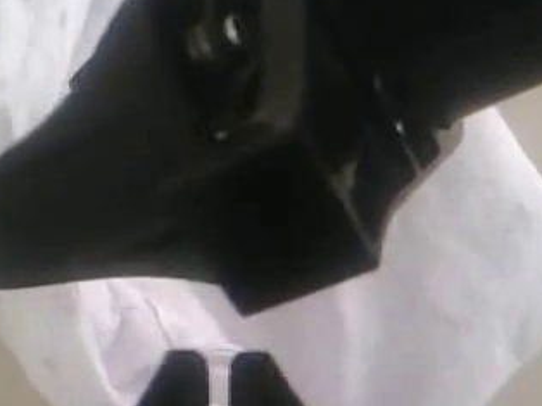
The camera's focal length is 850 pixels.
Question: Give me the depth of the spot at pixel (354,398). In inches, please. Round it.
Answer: Approximately 13 inches.

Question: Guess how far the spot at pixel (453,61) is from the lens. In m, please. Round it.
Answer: That's 0.15 metres.

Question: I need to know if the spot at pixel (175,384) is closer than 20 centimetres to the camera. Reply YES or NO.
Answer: YES

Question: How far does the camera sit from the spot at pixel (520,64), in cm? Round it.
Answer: Close to 15 centimetres.

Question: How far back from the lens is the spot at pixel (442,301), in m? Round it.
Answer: The depth is 0.35 metres.

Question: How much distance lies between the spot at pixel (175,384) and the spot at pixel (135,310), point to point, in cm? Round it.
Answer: About 20 centimetres, straight-line.

